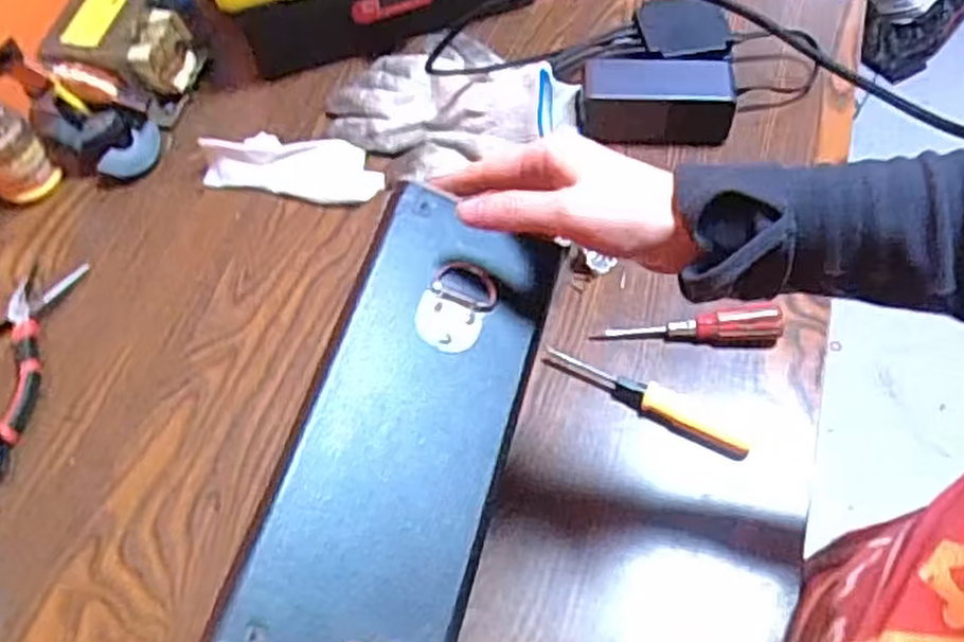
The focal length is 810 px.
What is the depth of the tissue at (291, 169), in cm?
66.9
